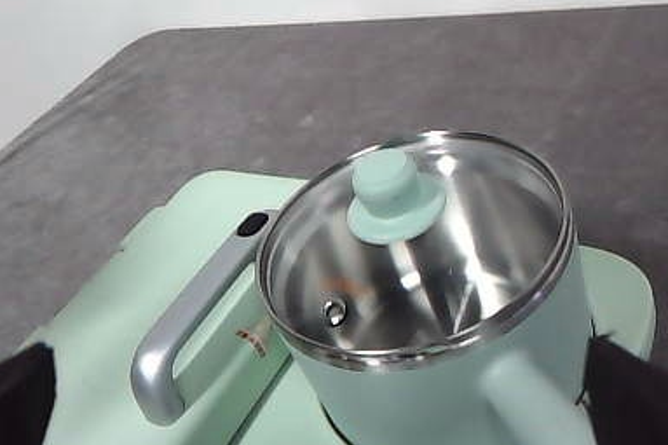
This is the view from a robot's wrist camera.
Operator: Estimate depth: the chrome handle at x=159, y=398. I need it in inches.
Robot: 16.2 inches
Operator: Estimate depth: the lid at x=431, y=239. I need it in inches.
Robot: 14.3 inches
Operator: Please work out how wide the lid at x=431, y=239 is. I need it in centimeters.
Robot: 10.5 centimeters
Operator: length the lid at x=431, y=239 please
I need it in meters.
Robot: 0.153 meters
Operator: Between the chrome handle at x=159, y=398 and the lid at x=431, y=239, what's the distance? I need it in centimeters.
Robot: 16.8 centimeters
